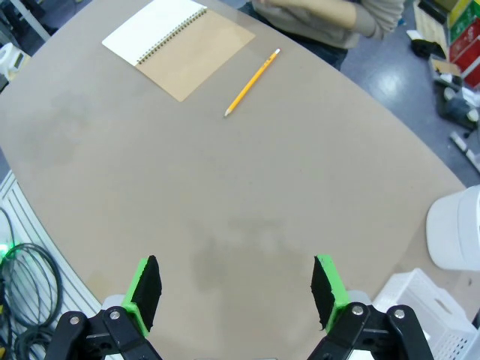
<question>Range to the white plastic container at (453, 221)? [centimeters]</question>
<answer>roughly 32.0 cm</answer>
